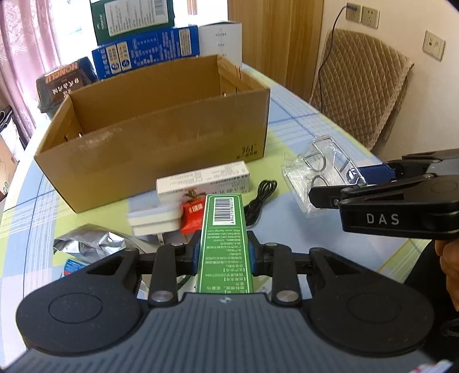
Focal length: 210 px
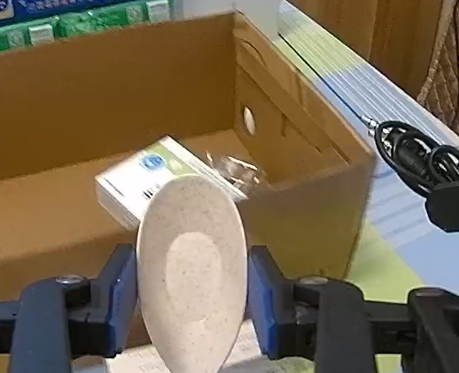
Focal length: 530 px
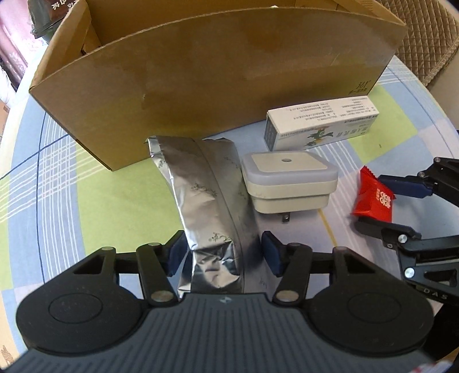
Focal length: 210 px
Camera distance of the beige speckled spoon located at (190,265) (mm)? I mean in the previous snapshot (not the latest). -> 159 millimeters.
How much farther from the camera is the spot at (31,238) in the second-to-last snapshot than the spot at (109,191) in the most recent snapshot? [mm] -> 222 millimeters.
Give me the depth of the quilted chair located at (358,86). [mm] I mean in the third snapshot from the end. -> 667 millimeters.
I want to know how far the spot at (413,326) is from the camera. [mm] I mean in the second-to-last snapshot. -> 93 millimeters.
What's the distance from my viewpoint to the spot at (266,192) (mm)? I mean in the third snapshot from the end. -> 288 millimeters.
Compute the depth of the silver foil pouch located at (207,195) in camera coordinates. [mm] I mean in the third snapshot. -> 112 millimeters.
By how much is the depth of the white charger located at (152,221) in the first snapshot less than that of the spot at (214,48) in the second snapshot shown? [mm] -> 229 millimeters.
